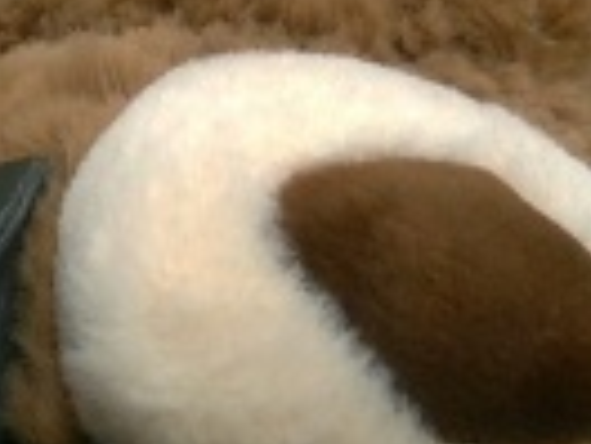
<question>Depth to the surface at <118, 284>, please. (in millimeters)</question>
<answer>About 84 mm.</answer>
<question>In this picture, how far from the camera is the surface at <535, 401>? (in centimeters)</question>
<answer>It's about 8.1 cm away.</answer>
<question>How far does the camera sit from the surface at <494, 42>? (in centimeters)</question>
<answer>Estimated at 15.3 cm.</answer>
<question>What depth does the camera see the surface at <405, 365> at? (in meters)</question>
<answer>The camera is 0.082 m from the surface at <405, 365>.</answer>
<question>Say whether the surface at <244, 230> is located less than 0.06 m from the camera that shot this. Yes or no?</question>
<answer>no</answer>
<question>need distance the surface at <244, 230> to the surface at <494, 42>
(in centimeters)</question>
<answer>Best guess: 8.1 cm.</answer>
